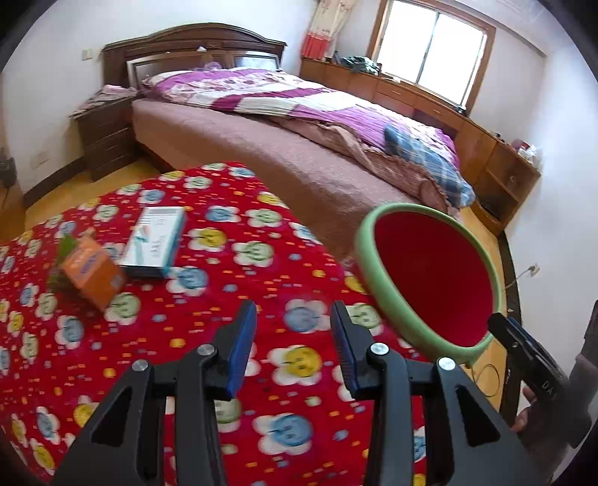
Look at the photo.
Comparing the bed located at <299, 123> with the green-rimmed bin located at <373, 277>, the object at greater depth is the bed.
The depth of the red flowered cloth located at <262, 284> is 8.3 inches.
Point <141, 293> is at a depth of 7.0 inches.
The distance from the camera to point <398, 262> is 15.1 inches.
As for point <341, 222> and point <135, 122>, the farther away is point <135, 122>.
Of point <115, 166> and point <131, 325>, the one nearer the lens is point <131, 325>.
